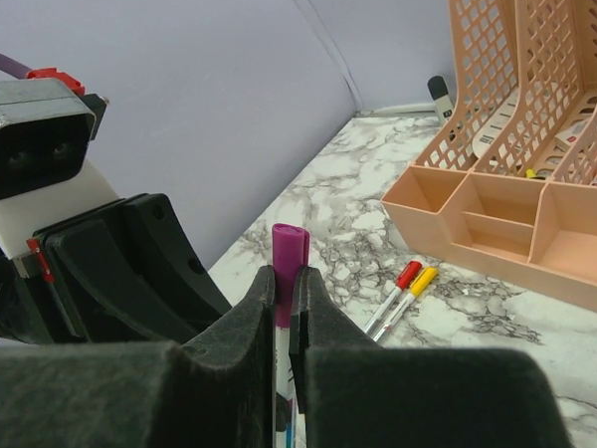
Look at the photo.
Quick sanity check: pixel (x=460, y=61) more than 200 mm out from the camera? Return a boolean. True
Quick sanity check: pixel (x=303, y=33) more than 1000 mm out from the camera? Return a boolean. False
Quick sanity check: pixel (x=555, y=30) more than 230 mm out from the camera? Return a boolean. True
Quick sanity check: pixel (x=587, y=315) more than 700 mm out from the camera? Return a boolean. False
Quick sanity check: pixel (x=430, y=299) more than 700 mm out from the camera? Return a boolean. False
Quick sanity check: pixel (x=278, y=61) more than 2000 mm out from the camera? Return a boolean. False
